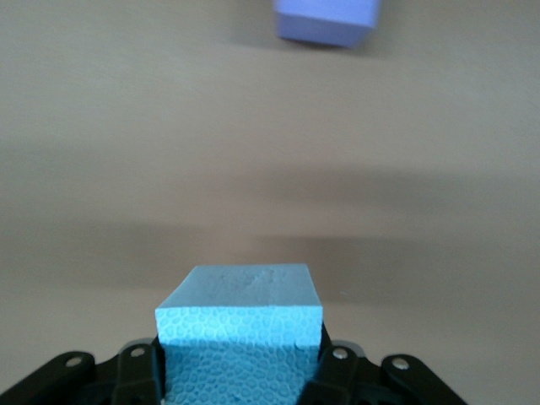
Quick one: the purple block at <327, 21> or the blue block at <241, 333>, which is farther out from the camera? the purple block
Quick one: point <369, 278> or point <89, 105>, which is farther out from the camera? point <369, 278>
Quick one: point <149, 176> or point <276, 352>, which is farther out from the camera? point <149, 176>
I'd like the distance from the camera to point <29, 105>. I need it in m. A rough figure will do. 0.27 m
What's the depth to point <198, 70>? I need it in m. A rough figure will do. 0.26 m
